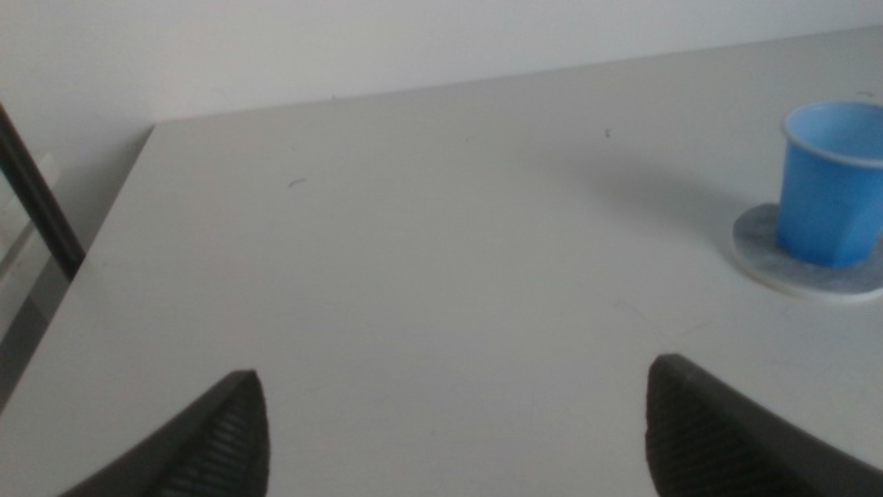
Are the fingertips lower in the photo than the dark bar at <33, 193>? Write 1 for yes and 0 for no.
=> 1.
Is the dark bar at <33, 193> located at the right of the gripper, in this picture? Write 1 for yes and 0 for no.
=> 0
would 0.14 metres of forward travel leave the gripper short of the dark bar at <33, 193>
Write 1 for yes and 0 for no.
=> 1
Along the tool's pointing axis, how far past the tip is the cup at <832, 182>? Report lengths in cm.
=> The forward distance from the fingertips along the tool axis to the cup at <832, 182> is 22.1 centimetres.
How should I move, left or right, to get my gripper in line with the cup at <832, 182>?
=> Relative to my fingers, the cup at <832, 182> is on my right.
